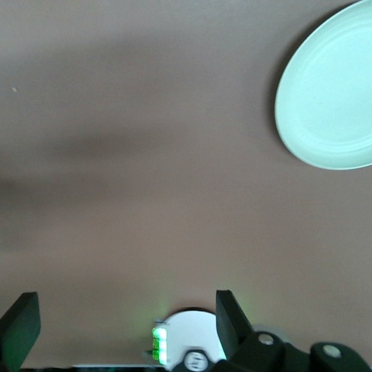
Would lining up on the green plate at pixel (342,93) mean heading right?
=> Yes
How far does the hand have to reach forward to get level with the green plate at pixel (342,93)?
=> 26.7 cm
